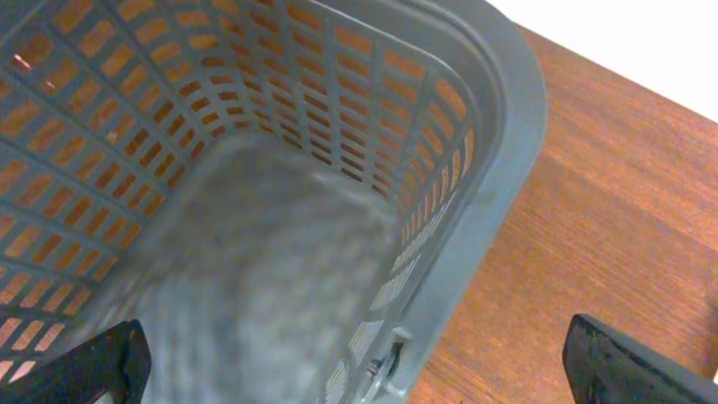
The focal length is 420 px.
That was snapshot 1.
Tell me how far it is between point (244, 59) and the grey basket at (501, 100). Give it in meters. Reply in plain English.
As the crow flies, point (244, 59) to the grey basket at (501, 100) is 0.226m.
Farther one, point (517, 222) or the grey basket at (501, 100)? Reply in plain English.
When point (517, 222) and the grey basket at (501, 100) are compared by camera distance, the farther is point (517, 222).
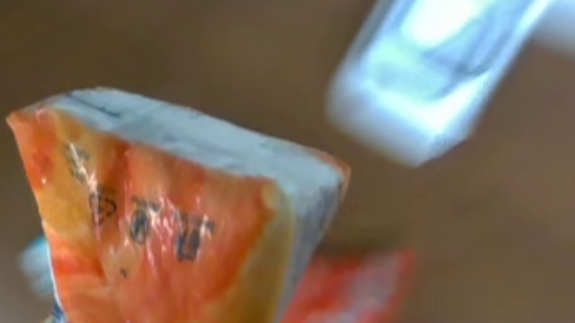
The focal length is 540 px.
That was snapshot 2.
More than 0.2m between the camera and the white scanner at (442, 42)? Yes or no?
yes
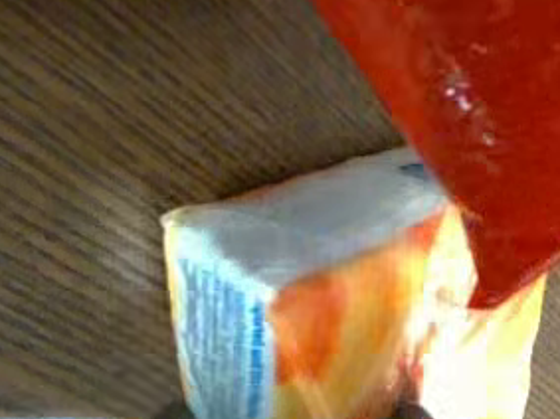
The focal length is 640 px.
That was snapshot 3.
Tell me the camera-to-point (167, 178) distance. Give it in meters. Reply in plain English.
The distance from the camera to point (167, 178) is 0.090m.
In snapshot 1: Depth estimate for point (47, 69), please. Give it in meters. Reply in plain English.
Looking through the camera, point (47, 69) is about 0.262m away.
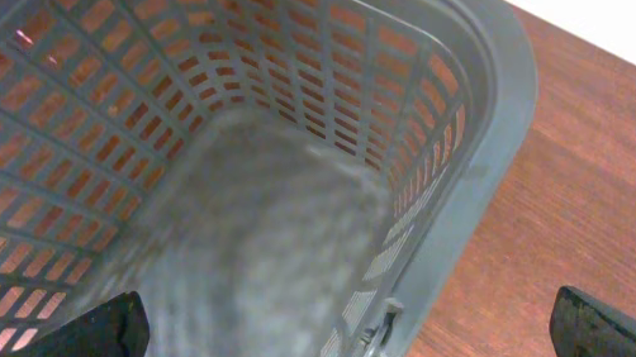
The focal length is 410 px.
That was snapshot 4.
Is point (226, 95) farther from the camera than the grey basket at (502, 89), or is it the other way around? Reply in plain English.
Measured from the camera, the farther of point (226, 95) and the grey basket at (502, 89) is point (226, 95).
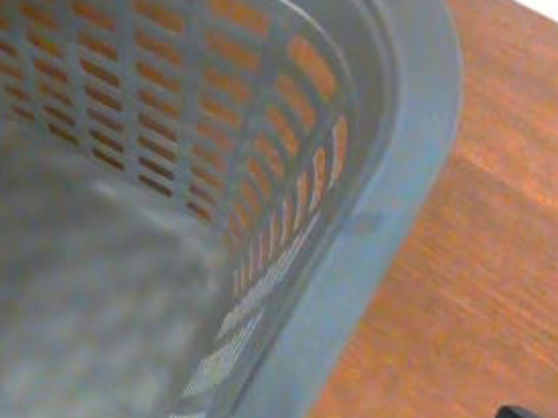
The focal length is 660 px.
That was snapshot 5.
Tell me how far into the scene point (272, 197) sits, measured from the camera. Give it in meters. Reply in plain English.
The depth of point (272, 197) is 0.308m.
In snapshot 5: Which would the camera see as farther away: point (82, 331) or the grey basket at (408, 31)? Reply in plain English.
Measured from the camera, the farther of point (82, 331) and the grey basket at (408, 31) is point (82, 331).
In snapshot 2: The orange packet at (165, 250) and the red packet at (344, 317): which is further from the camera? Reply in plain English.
Seen from the camera, of the orange packet at (165, 250) and the red packet at (344, 317) the further one is the red packet.
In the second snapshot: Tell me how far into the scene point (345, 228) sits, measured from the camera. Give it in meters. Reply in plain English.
Point (345, 228) is at a depth of 0.438m.
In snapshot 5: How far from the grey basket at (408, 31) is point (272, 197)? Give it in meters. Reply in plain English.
Going straight from point (272, 197) to the grey basket at (408, 31) covers 0.126m.
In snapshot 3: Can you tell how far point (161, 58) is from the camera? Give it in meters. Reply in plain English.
The camera sees point (161, 58) at a depth of 0.084m.
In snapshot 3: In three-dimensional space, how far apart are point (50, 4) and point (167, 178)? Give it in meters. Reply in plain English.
The 3D distance between point (50, 4) and point (167, 178) comes to 0.027m.
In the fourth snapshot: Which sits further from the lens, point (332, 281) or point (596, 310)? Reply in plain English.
Of the two, point (596, 310) and point (332, 281), the farther is point (332, 281).
